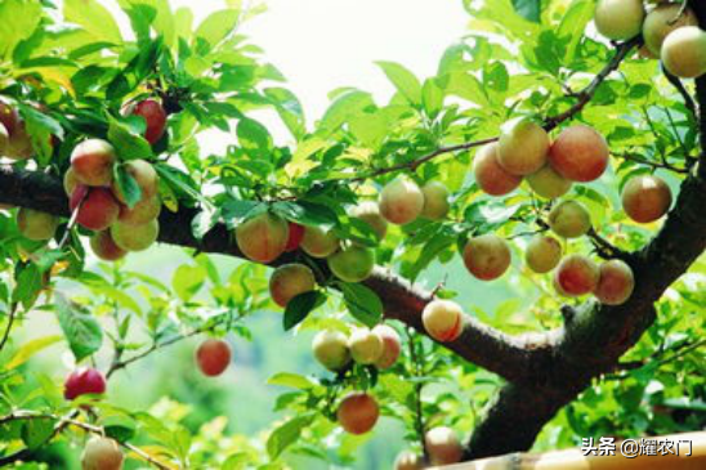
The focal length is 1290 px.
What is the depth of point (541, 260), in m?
1.182
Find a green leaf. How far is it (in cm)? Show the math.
Location: (79, 329)
Opposite edges: (57, 292), (92, 353)
Apparent span = sqrt((92 - 57)**2 + (353 - 292)**2) = 70 px
Actual span ~ 5.5 cm
Depth = focal length * actual span / apparent span = 1290 * 5.5 / 70 = 101.4 cm
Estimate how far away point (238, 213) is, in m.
1.018
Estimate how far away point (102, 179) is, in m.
0.965
